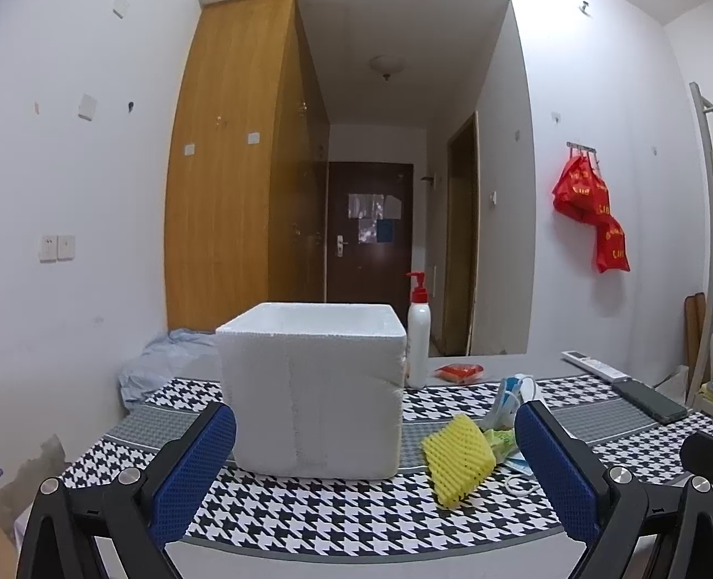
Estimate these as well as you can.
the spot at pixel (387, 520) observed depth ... 25 cm
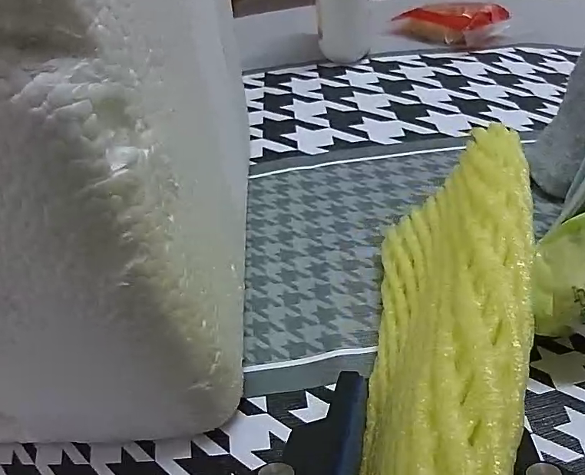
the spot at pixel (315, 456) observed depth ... 8 cm
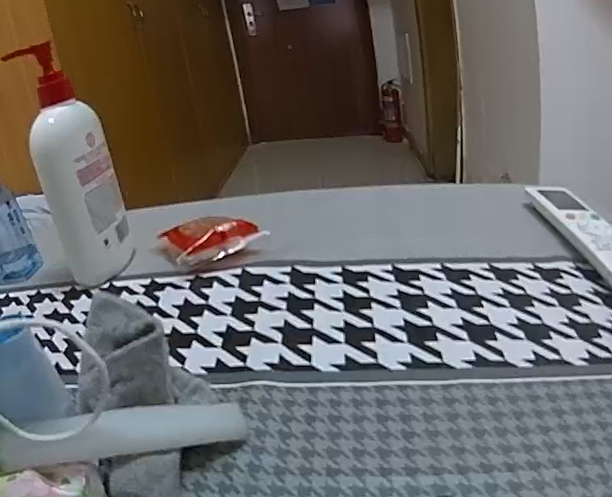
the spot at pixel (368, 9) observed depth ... 344 cm
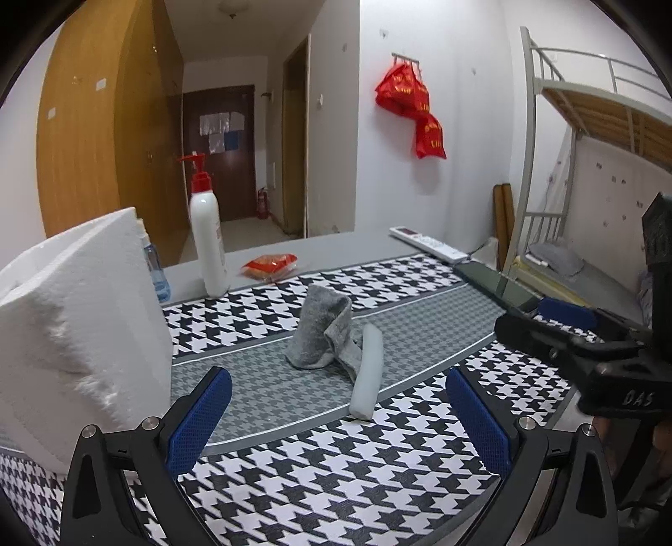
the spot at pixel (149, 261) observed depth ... 30 cm
